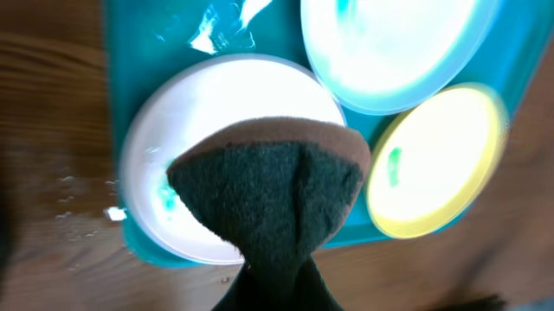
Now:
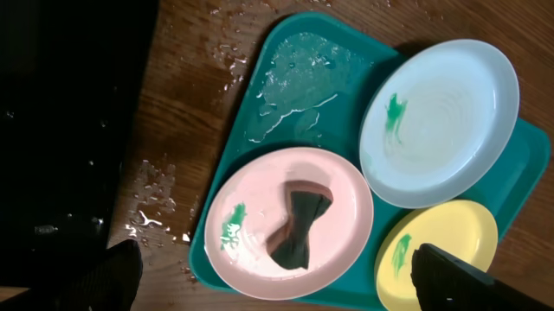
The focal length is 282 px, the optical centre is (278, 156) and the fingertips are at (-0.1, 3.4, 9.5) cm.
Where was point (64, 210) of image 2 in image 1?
out of view
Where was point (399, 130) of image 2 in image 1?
[356, 14]
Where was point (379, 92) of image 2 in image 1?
out of view
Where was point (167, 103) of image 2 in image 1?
[5, 42]
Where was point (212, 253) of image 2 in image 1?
[155, 228]
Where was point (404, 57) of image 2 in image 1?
out of view
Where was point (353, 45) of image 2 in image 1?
out of view
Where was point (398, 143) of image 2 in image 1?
[359, 33]
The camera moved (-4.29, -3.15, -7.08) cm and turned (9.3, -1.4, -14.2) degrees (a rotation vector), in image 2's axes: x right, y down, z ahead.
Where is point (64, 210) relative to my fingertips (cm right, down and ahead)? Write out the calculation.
In image 1: out of view, so can't triangulate
Depth by eye ≈ 25.8 cm
Right of the camera ≈ -19.9 cm
Down from the camera ≈ 5.0 cm
From the fingertips = (right, down, depth) - fingertips = (-19.9, 5.0, 25.8) - (-0.1, 3.4, 9.5) = (-19.8, 1.6, 16.3) cm
Is that point where the fingertips would close? no
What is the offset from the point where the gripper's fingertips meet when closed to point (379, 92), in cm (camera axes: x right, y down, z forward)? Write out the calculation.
In image 1: out of view, so can't triangulate
Depth by eye ≈ 27.3 cm
Right of the camera = (x - centre x) · depth / focal length = (379 - 278) · 27.3 / 282 = 9.8 cm
Down from the camera = (y - centre y) · depth / focal length = (92 - 156) · 27.3 / 282 = -6.2 cm
From the fingertips = (right, down, depth) - fingertips = (9.8, -6.2, 27.3) - (-0.1, 3.4, 9.5) = (9.9, -9.6, 17.8) cm
Is that point where the fingertips would close? no
